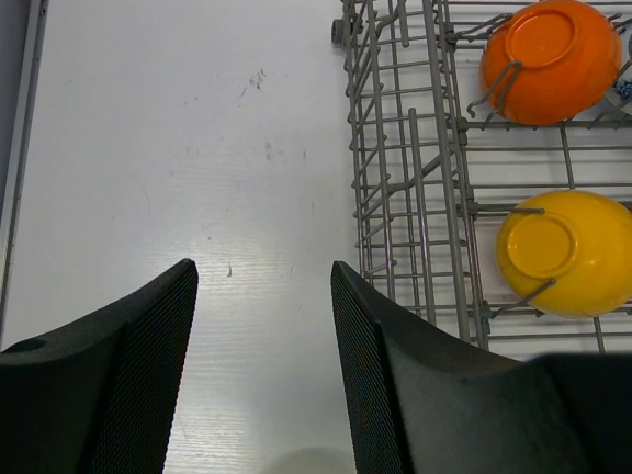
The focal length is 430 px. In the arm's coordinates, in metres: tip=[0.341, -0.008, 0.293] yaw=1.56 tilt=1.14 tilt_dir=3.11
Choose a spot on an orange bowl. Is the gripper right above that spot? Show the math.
Orange bowl: at (564, 44)
Where the gripper would land: (265, 310)
Offset right in the picture ≈ 0.247 m
Offset up in the picture ≈ 0.214 m
Picture right, in the arm's axes = (cos(yaw), sin(yaw)) = (cos(1.56), sin(1.56)) = (0.011, 1.000)
Picture up, in the arm's axes = (-sin(yaw), cos(yaw)) = (-1.000, 0.011)
Move = offset right * picture right + offset up * picture up = 0.247 * (0.011, 1.000) + 0.214 * (-1.000, 0.011) = (-0.211, 0.249) m
New position = tip + move = (0.341, -0.008) + (-0.211, 0.249) = (0.130, 0.241) m
Distance to move = sqrt((-0.211)^2 + 0.249^2) = 0.326 m
Lined up (within 0.02 m)? 0.326 >= 0.02, so no
